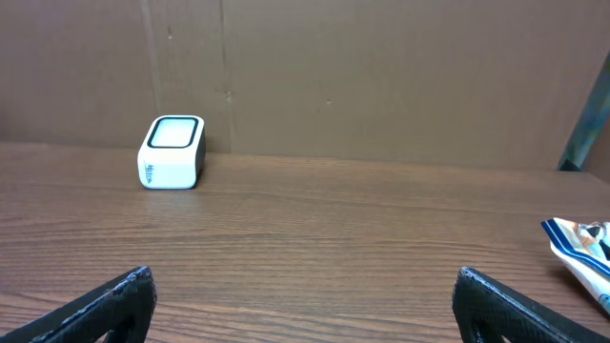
lateral move to align with the snack packet: right 29.4 centimeters
the snack packet approach-axis distance ahead of gripper: 19.8 centimeters
